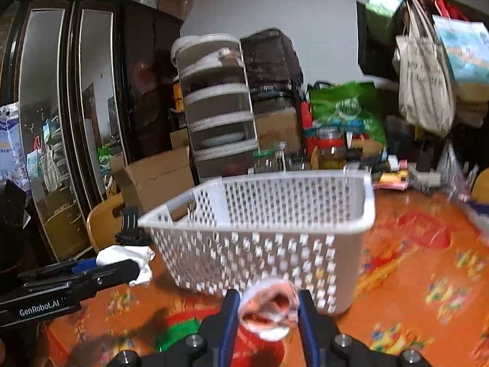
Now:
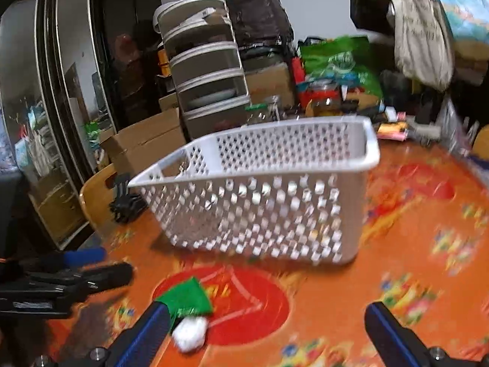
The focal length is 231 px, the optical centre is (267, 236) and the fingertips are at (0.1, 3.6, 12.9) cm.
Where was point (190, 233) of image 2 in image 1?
[194, 276]
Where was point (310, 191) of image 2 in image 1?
[308, 249]
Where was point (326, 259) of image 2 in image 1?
[321, 310]
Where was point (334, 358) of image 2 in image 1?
out of view
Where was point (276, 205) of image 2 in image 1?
[276, 259]
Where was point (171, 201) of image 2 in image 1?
[178, 245]
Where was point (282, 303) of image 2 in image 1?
[277, 349]
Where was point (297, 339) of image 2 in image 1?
out of view
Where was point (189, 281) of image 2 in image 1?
[190, 321]
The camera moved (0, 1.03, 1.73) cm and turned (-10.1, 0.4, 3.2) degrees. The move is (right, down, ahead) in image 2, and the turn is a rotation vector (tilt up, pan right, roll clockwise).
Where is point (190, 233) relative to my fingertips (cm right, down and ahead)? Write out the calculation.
In image 1: (194, 276)
Lens distortion: small
Corrected for the turn = (194, 276) rotated by (10.1, -0.4, -3.2) degrees = (195, 239)
Parallax in y = 239 - 233 = 6 px, too small to triangulate
Depth by eye ~ 29.0 cm
Right of the camera ~ -10.0 cm
Down from the camera ~ -0.3 cm
From the fingertips = (right, down, depth) - fingertips = (-10.0, -0.3, 29.0) - (0.1, 3.6, 12.9) = (-10.1, -3.9, 16.1) cm
Between the fingers? no
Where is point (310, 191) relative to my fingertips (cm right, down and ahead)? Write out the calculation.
In image 1: (308, 249)
Lens distortion: small
Corrected for the turn = (308, 249) rotated by (10.1, -0.4, -3.2) degrees = (306, 206)
Parallax in y = 206 - 191 = 15 px
Pixels from centre = 206 - 236 = -30 px
Depth = (focal length * move down - pixels from centre * move ahead) / parallax = (231 * 1.03 - (-30) * 1.73) / 15 = (237.93 - (-51.9)) / 15 = 289.83 / 15 = 19.3 cm
Right of the camera = (x - centre x) * depth / focal length = (310 - 267) * 19.3 / 231 = 3.6 cm
Down from the camera = (y - centre y) * depth / focal length = (191 - 236) * 19.3 / 231 = -3.8 cm
From the fingertips = (right, down, depth) - fingertips = (3.6, -3.8, 19.3) - (0.1, 3.6, 12.9) = (3.5, -7.4, 6.4) cm
Between the fingers? no
